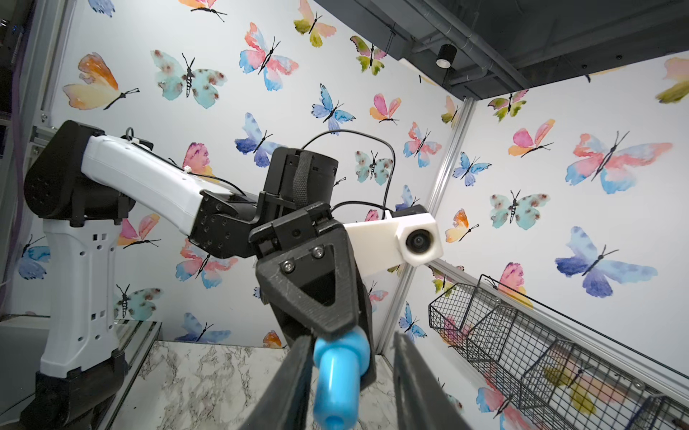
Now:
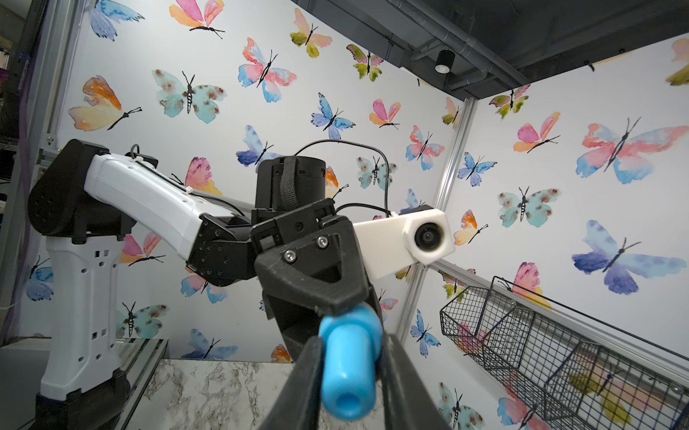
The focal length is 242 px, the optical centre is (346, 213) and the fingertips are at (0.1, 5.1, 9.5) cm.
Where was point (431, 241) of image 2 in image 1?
[422, 245]
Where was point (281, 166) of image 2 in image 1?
[296, 159]
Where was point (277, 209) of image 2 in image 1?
[285, 198]
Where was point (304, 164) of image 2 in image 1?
[318, 161]
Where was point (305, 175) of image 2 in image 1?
[318, 172]
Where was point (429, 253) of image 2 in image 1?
[419, 256]
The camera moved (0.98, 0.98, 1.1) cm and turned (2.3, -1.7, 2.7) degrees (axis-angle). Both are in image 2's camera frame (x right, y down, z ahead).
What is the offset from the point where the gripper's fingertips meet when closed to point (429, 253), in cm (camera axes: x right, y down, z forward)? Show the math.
Match in image 1: (419, 256)
Lens distortion: small, but non-square pixels can throw off triangulation
Depth by eye ≈ 16.8 cm
Right of the camera ≈ 5.8 cm
Down from the camera ≈ 2.6 cm
From the fingertips = (right, down, depth) - fingertips = (5.8, 2.6, 16.8) - (0.1, 5.1, 9.5) = (5.7, -2.5, 7.3) cm
Would the fingertips close on that exact spot? no
